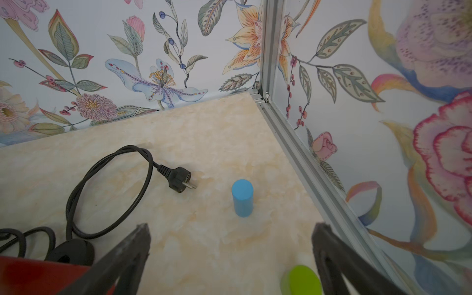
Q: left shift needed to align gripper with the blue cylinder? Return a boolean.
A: False
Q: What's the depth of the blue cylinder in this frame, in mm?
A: Around 225 mm.
